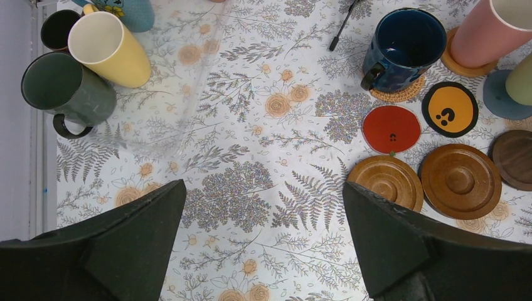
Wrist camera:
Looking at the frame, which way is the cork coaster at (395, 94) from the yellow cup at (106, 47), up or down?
down

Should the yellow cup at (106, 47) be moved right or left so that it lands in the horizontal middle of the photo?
right

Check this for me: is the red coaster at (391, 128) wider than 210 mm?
No

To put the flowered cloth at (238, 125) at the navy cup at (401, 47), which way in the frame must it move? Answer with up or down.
up

